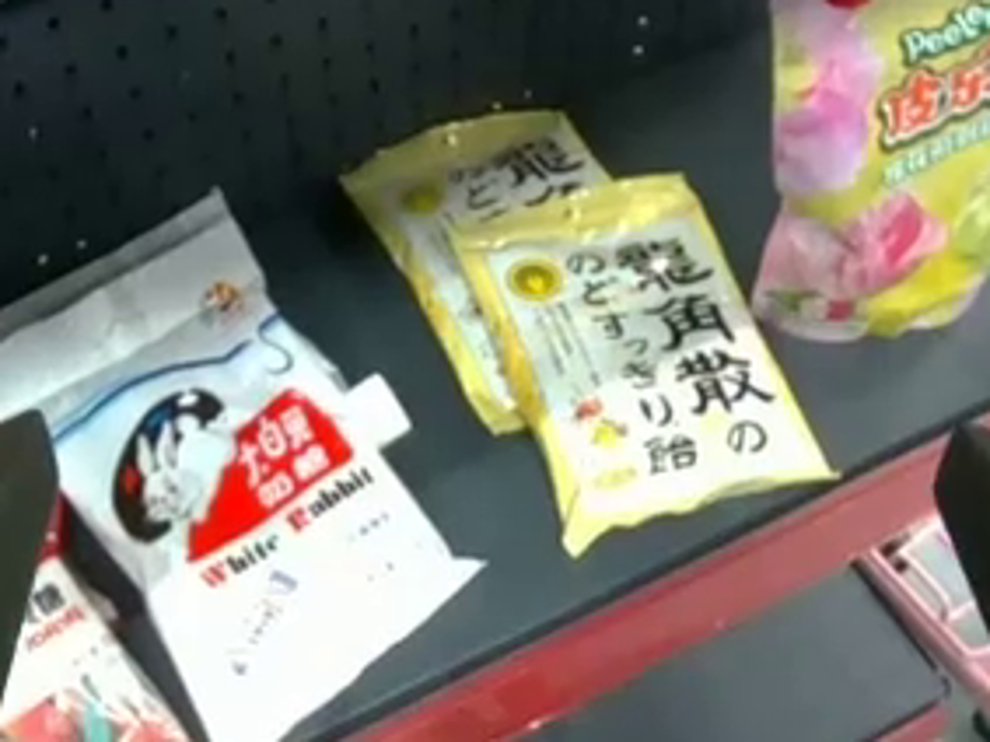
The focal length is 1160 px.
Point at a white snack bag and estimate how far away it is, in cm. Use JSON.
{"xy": [253, 512], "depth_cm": 49.6}
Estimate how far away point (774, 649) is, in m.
0.926
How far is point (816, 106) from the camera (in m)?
0.475
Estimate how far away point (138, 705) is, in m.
0.474
